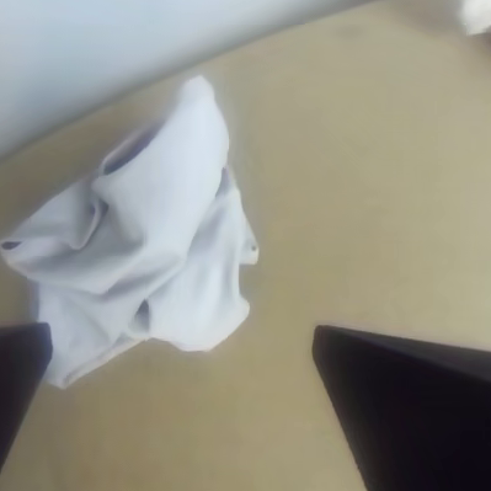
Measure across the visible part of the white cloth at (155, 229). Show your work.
Real span ≈ 18.7 cm
Endpoints: (25, 276), (241, 199)
Span in pixels = √((241 - 25)² + (276 - 199)²) = 229 px
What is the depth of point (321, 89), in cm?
38.6
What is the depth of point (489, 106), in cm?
27.8
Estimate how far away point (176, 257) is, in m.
0.29
